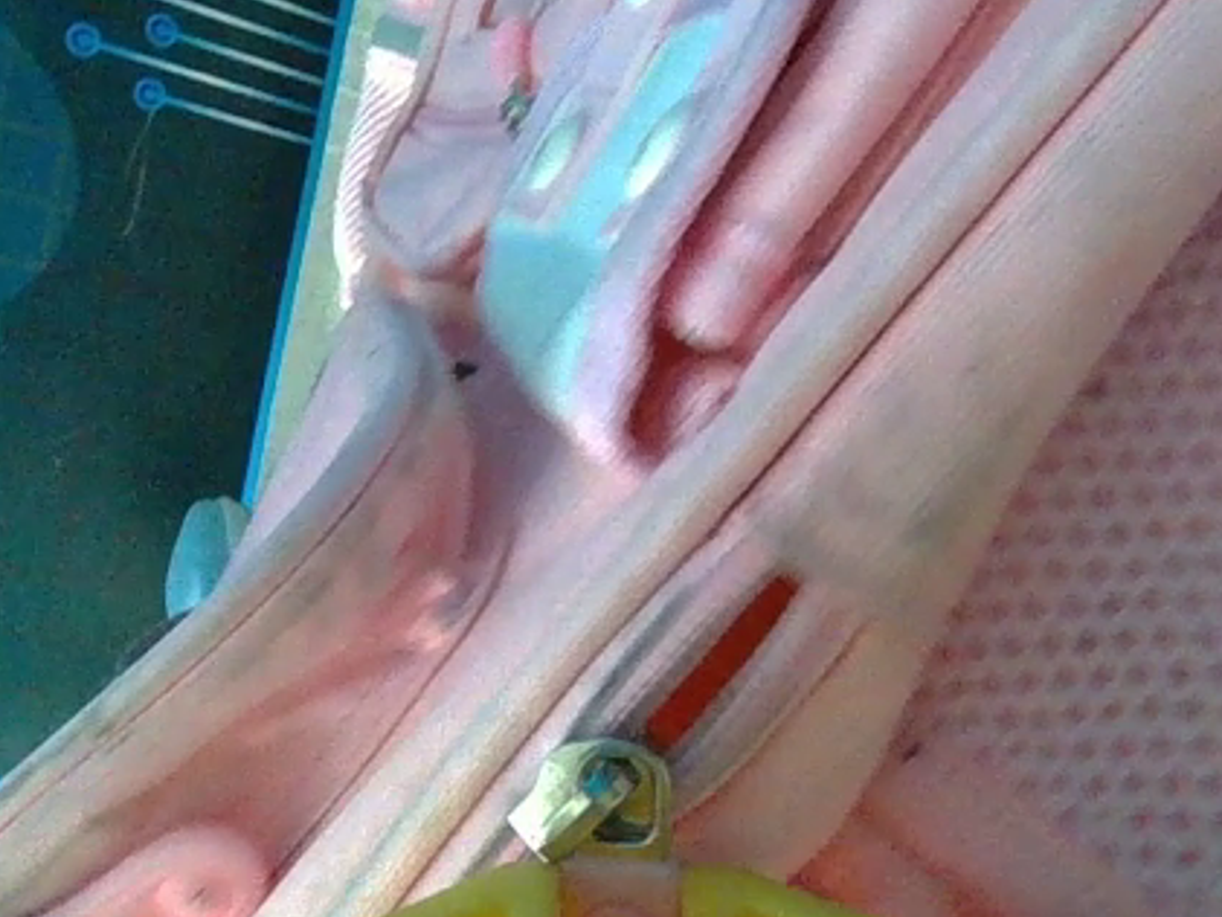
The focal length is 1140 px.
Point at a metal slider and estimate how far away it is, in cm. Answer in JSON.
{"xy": [596, 799], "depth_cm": 8.8}
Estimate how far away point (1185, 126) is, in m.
0.088
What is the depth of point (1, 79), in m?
0.624
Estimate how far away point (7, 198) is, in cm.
63.9
